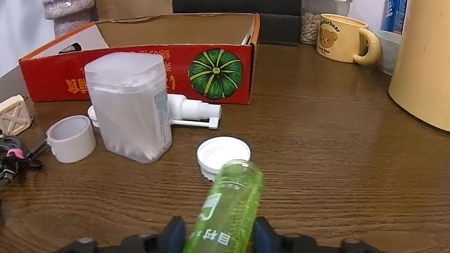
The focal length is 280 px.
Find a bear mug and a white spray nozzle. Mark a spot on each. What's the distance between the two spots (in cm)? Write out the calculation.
Bear mug: pixel (344, 38), depth ≈ 42.0 cm
White spray nozzle: pixel (193, 110), depth ≈ 26.0 cm
Offset in the image plane ≈ 29.9 cm
Depth offset = 42.0 - 26.0 = 16.0 cm
Total distance = sqrt(offset in the image plane^2 + depth offset^2) = sqrt(29.9^2 + 16.0^2) = 33.9 cm
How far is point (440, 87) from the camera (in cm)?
24.7
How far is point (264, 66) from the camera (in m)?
0.409
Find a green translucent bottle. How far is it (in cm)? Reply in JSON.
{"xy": [224, 224], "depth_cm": 13.9}
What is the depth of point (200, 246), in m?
0.123
